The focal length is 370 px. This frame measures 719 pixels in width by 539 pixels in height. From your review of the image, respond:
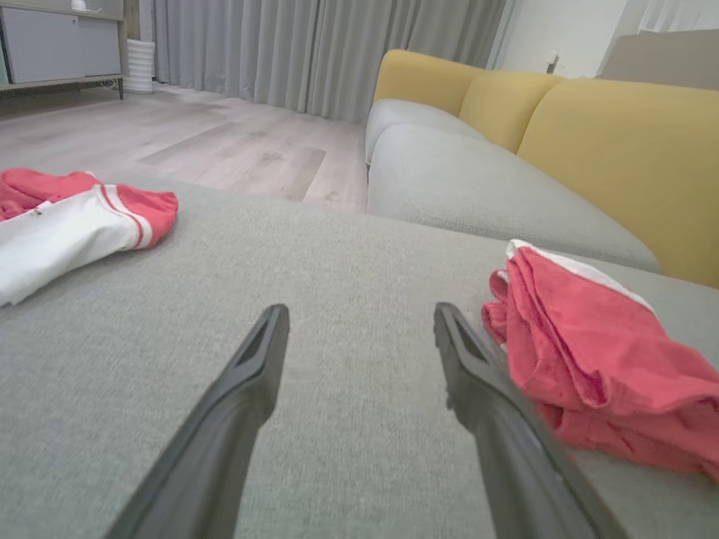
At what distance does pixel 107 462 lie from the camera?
165 millimetres

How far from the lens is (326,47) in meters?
3.393

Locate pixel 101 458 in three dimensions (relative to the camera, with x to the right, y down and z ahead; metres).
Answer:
(-0.122, 0.090, 0.165)

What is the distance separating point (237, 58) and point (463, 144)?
3082mm

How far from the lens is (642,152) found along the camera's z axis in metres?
0.897

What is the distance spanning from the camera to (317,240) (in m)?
0.373

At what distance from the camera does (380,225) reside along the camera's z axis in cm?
45.7

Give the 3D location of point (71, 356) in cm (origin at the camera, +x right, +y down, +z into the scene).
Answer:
(-16.7, 5.1, 20.6)

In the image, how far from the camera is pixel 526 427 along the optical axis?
0.066 meters

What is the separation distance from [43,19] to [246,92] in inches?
76.33

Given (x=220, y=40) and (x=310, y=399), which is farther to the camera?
(x=220, y=40)

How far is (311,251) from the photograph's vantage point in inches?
13.87

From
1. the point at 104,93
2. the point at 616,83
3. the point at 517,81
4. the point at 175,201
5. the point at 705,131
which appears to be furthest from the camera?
the point at 104,93

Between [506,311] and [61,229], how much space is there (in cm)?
33.1

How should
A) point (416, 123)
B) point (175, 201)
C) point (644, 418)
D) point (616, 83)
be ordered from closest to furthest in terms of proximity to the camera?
point (644, 418)
point (175, 201)
point (616, 83)
point (416, 123)

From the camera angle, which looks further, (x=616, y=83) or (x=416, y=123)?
(x=416, y=123)

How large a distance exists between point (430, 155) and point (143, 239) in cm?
84.2

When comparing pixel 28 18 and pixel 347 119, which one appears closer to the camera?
pixel 28 18

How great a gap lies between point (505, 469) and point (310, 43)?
3953 millimetres

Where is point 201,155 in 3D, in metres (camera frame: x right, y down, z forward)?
(-0.774, -0.562, 1.814)

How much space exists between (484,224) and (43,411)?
650 millimetres

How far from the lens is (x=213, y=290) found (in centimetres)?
27.4

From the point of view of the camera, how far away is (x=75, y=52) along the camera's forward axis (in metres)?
2.021
